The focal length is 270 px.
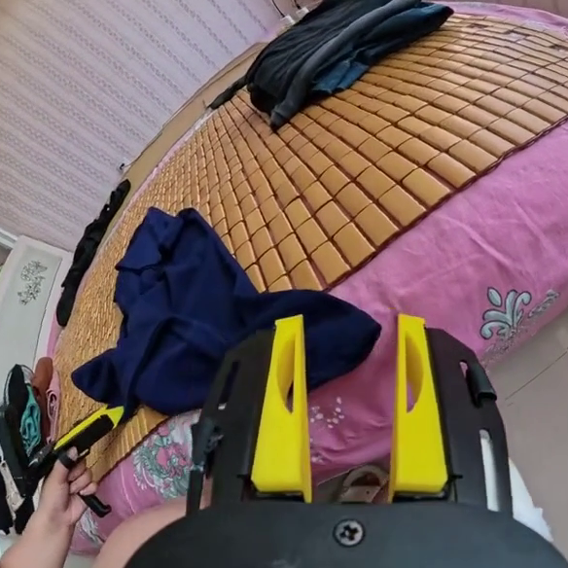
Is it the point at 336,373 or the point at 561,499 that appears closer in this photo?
the point at 336,373

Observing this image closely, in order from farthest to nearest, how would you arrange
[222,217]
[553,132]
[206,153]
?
[206,153] → [222,217] → [553,132]

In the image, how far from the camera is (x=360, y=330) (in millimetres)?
186

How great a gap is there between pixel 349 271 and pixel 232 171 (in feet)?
1.106

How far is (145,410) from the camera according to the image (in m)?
0.342

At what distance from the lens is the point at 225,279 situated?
1.034 ft

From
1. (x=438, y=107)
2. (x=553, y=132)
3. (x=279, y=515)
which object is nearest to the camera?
(x=279, y=515)

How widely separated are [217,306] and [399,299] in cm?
20.0

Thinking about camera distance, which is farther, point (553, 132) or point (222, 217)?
point (222, 217)

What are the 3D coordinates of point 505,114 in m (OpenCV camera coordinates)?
(0.199, -0.178, 0.179)

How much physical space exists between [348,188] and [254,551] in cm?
27.5

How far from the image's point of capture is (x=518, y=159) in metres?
0.159

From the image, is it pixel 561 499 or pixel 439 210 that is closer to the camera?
pixel 439 210

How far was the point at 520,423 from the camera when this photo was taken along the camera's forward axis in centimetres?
41.9

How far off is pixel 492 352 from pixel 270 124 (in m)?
0.476

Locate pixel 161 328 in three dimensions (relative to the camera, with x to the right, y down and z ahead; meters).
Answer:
(-0.152, 0.050, 0.323)

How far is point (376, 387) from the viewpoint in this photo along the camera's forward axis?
0.191 meters

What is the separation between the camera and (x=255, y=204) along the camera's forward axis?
358 mm

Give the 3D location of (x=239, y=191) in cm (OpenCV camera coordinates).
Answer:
(-7.0, -13.8, 40.4)

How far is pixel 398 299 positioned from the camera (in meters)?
0.186

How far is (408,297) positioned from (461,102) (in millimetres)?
235

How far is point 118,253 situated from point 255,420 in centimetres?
91.3

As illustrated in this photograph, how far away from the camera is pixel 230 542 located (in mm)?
39
